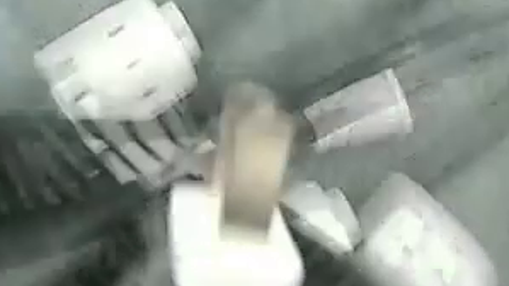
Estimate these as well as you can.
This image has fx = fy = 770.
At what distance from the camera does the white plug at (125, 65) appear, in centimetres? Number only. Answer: 27.3
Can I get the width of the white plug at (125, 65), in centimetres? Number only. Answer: 5.5
